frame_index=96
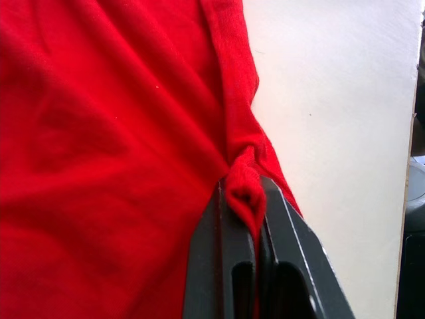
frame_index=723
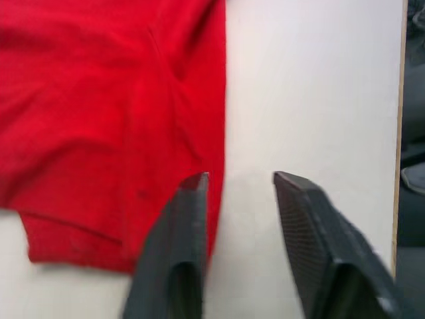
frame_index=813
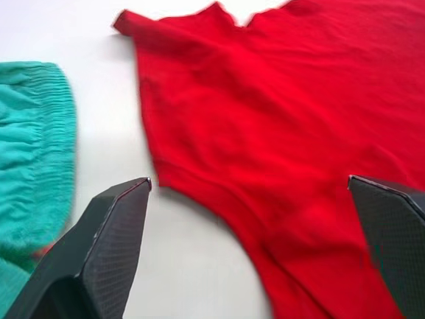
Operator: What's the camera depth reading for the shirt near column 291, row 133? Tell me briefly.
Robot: Maybe 23.3 cm.
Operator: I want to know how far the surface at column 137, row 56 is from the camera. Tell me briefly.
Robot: I'd say 28.9 cm.
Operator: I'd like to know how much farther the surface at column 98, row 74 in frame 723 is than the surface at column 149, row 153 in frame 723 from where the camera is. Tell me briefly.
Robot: Looks like 3.5 cm.
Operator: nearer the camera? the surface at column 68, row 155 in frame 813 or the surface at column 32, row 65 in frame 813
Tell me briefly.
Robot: The surface at column 68, row 155 in frame 813, by the look of it.
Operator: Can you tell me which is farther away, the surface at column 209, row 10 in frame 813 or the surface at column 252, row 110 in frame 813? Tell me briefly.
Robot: The surface at column 209, row 10 in frame 813 is deeper.
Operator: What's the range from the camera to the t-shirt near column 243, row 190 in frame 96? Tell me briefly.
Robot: Roughly 6.9 cm from the viewpoint.
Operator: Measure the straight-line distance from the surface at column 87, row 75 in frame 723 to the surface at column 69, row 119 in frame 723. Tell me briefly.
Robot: My estimate is 3.0 cm.
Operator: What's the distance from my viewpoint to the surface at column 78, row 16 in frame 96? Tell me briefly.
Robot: Close to 12.6 cm.
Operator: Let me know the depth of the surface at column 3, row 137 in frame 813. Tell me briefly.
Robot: Estimated at 21.4 cm.
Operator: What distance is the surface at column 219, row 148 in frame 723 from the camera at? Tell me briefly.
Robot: 12.6 cm from the camera.
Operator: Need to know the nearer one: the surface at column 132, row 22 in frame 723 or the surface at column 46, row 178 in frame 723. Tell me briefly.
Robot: I'd say the surface at column 46, row 178 in frame 723.
